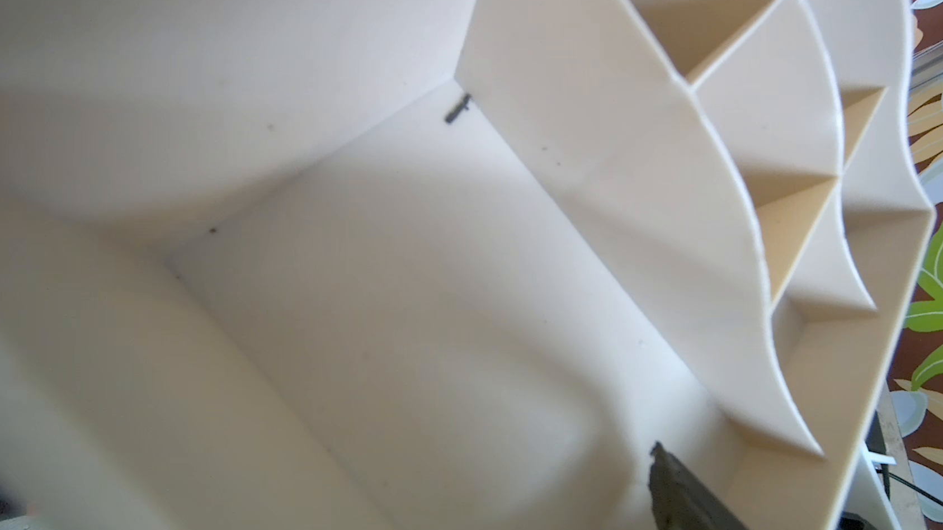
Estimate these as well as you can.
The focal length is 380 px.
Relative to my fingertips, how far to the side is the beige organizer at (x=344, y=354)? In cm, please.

For the beige organizer at (x=344, y=354): 3.6 centimeters left.

